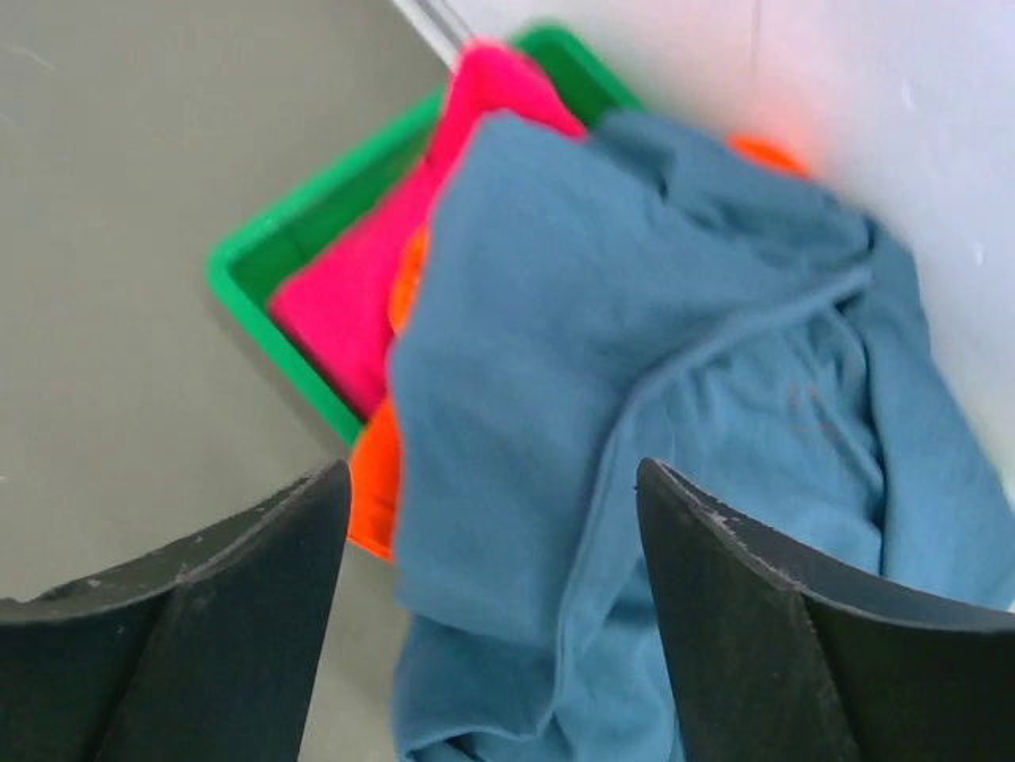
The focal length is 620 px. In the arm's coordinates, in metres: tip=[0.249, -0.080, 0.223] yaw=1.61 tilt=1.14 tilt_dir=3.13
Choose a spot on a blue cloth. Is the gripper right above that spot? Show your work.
Blue cloth: pixel (636, 294)
Spot straight below the gripper: (477, 492)
Gap right in the picture ≈ 0.057 m
Gap up in the picture ≈ 0.072 m
Picture right, in the arm's axes = (cos(yaw), sin(yaw)) = (cos(1.61), sin(1.61)) = (-0.039, 0.999)
Picture up, in the arm's axes = (-sin(yaw), cos(yaw)) = (-0.999, -0.039)
Move = gap right · picture right + gap up · picture up = 0.057 · (-0.039, 0.999) + 0.072 · (-0.999, -0.039) = (-0.074, 0.054) m
Target = tip + move = (0.249, -0.080) + (-0.074, 0.054) = (0.175, -0.026) m
Distance to move = √((-0.074)² + 0.054²) = 0.092 m
Lined up (within 0.02 m)? 0.092 ≥ 0.02, so no
